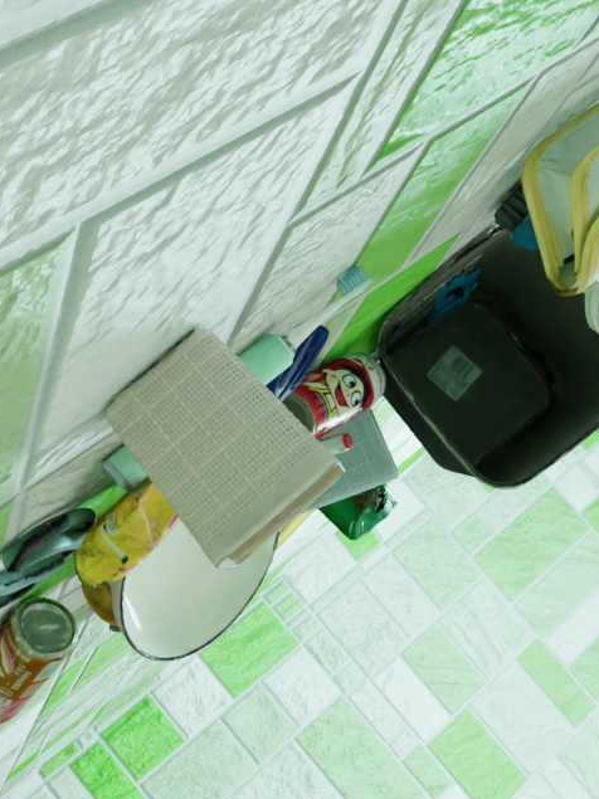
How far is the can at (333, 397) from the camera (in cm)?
98.9
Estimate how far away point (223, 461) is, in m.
0.625
